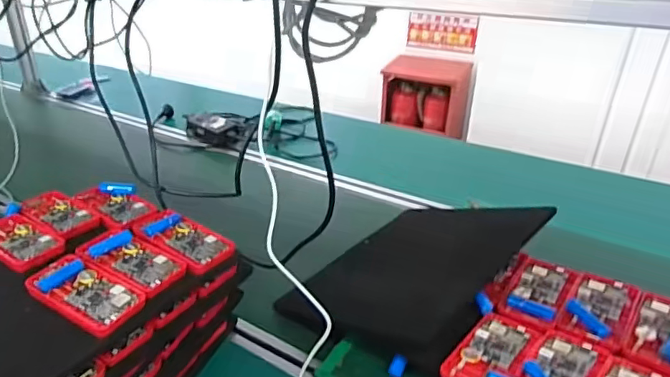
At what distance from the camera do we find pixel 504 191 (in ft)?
3.19

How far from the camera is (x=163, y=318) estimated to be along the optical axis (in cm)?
54.3

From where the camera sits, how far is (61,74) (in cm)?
151.3

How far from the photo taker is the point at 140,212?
25.88 inches

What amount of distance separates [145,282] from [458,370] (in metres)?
0.34

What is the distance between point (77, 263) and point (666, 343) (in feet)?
2.08

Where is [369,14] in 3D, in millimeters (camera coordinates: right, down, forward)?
(45, -259, 818)

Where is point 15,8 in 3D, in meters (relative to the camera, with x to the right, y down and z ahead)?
(-0.823, -0.463, 1.254)

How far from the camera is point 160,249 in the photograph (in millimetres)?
583

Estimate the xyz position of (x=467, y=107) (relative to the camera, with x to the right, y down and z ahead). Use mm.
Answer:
(534, -336, 2363)

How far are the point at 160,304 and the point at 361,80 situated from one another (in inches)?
78.45

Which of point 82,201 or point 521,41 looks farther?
point 521,41

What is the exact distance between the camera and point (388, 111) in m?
2.53

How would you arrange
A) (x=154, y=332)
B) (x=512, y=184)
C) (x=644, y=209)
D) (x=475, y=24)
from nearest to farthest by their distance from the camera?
(x=154, y=332)
(x=644, y=209)
(x=512, y=184)
(x=475, y=24)

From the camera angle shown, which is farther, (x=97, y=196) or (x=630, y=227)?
(x=630, y=227)

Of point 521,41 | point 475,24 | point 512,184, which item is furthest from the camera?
point 475,24

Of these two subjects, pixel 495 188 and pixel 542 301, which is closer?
pixel 542 301

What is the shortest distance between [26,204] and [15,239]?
8.3 cm

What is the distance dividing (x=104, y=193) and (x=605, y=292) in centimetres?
65.0

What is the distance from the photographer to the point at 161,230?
0.61 meters

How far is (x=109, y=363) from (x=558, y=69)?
1911mm

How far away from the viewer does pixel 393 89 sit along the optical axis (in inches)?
98.89

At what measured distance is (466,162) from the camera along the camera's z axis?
3.312ft
